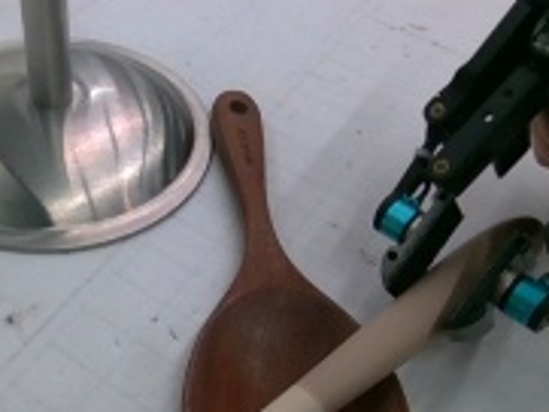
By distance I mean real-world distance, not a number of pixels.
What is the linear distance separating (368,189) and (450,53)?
14.4 centimetres

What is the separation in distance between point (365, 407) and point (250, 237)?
79 mm

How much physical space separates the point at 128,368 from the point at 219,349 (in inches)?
1.32

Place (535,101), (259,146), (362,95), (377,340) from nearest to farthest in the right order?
(377,340) → (535,101) → (259,146) → (362,95)

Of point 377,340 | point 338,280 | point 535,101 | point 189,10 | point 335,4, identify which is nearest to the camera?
point 377,340

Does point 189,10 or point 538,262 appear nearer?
point 538,262

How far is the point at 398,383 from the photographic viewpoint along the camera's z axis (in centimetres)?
22.5

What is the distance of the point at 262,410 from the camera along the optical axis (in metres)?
0.218

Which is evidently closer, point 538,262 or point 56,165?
point 538,262

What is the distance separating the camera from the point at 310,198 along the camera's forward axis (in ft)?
0.994

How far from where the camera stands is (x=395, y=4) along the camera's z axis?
0.444 metres

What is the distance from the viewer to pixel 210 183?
29.8 centimetres

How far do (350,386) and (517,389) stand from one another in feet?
0.249

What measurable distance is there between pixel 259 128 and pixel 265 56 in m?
0.080

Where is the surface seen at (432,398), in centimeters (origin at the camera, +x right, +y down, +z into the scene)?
(5.7, 7.0, 24.3)

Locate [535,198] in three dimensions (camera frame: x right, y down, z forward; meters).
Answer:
(0.125, -0.003, 0.334)

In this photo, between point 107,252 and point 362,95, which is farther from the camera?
point 362,95

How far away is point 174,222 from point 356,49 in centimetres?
17.9

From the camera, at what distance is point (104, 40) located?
36.0 cm

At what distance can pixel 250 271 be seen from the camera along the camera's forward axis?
24.9cm

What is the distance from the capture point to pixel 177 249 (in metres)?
0.267

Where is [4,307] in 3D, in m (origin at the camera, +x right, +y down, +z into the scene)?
(-0.100, 0.037, 0.232)

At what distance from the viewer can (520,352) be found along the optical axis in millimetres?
265
